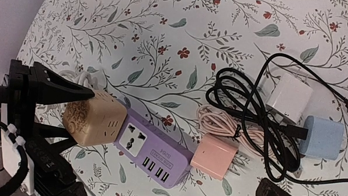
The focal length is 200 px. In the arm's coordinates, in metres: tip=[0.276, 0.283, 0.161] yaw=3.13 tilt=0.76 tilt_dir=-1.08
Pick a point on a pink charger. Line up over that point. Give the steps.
Pink charger: at (215, 157)
Spot straight below the gripper: (219, 161)
Offset right in the image ≈ -0.004 m
Offset up in the image ≈ 0.006 m
Image right, in the arm's axes = (cos(yaw), sin(yaw)) = (cos(3.13), sin(3.13)) = (-1.000, 0.012)
Image up, in the arm's axes = (-sin(yaw), cos(yaw)) = (-0.012, -1.000)
Move = offset right × image right + offset up × image up = -0.004 × (-1.000, 0.012) + 0.006 × (-0.012, -1.000) = (0.004, -0.006) m
Goal = tip + move = (0.276, 0.283) + (0.004, -0.006) = (0.280, 0.277) m
Length of the move = √(0.004² + (-0.006)²) = 0.007 m
Lined up already (within 0.02 m)? 0.007 < 0.02, so yes
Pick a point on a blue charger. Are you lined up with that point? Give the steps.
Blue charger: at (324, 138)
Spot straight below the gripper: (219, 161)
Offset right in the image ≈ 0.118 m
Offset up in the image ≈ 0.015 m
Image right, in the arm's axes = (cos(yaw), sin(yaw)) = (cos(3.13), sin(3.13)) = (-1.000, 0.012)
Image up, in the arm's axes = (-sin(yaw), cos(yaw)) = (-0.012, -1.000)
Move = offset right × image right + offset up × image up = 0.118 × (-1.000, 0.012) + 0.015 × (-0.012, -1.000) = (-0.118, -0.014) m
Goal = tip + move = (0.276, 0.283) + (-0.118, -0.014) = (0.158, 0.269) m
Length of the move = √((-0.118)² + (-0.014)²) = 0.119 m
Lined up (within 0.02 m)? 0.119 ≥ 0.02, so no
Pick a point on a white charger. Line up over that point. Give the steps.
White charger: at (291, 97)
Spot straight below the gripper: (219, 161)
Offset right in the image ≈ 0.083 m
Offset up in the image ≈ 0.063 m
Image right, in the arm's axes = (cos(yaw), sin(yaw)) = (cos(3.13), sin(3.13)) = (-1.000, 0.012)
Image up, in the arm's axes = (-sin(yaw), cos(yaw)) = (-0.012, -1.000)
Move = offset right × image right + offset up × image up = 0.083 × (-1.000, 0.012) + 0.063 × (-0.012, -1.000) = (-0.084, -0.062) m
Goal = tip + move = (0.276, 0.283) + (-0.084, -0.062) = (0.192, 0.221) m
Length of the move = √((-0.084)² + (-0.062)²) = 0.104 m
Lined up already (within 0.02 m)? 0.104 ≥ 0.02, so no
